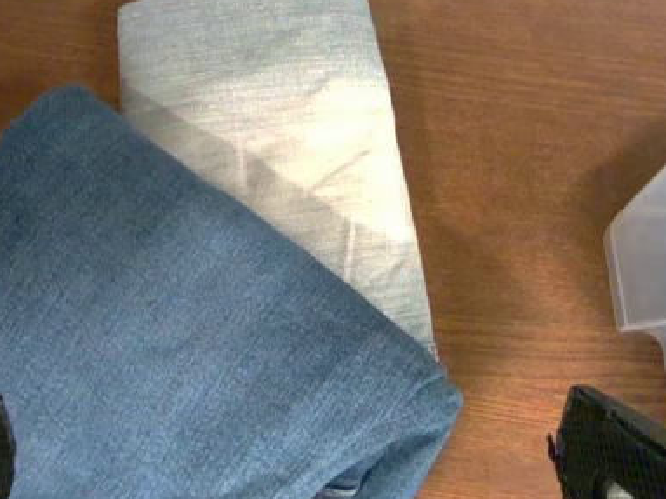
The estimated depth of the dark garment at x=225, y=399 from the camera is 0.219 m.
The side offset from the fingertips to the dark garment at x=225, y=399 works out to 0.025 m left.
